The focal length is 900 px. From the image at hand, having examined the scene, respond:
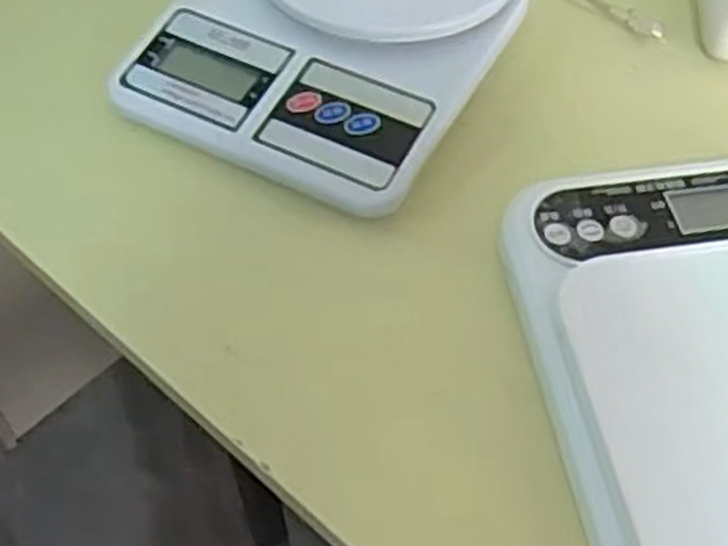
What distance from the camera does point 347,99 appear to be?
0.42 metres

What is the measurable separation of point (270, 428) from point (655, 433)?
0.14 meters

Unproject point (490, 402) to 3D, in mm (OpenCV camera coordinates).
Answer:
(50, 51, 356)

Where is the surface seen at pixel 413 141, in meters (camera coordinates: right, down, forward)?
(0.023, -0.059, 0.405)

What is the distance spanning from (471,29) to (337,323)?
0.17 meters

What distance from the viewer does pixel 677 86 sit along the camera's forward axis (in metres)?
0.46

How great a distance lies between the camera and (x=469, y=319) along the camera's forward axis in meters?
0.37

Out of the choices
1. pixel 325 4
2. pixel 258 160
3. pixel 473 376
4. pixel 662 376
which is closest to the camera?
pixel 662 376

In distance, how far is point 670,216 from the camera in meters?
0.38

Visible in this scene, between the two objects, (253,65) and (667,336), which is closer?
(667,336)

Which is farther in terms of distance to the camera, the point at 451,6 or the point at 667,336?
the point at 451,6

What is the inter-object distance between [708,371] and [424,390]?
108 mm

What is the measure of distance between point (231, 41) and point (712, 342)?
0.867 ft

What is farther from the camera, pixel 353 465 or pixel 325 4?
pixel 325 4

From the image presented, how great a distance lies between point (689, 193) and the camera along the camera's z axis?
38.5 centimetres

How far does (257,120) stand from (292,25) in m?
0.06

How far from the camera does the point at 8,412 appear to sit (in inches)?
42.35

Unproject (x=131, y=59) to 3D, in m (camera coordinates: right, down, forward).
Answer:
(-0.114, -0.105, 0.441)

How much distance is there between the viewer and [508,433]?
350mm

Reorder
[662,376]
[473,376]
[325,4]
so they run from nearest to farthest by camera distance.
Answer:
[662,376]
[473,376]
[325,4]

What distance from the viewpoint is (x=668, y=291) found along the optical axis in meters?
0.34

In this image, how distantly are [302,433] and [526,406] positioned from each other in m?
0.09

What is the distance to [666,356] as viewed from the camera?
1.071 ft
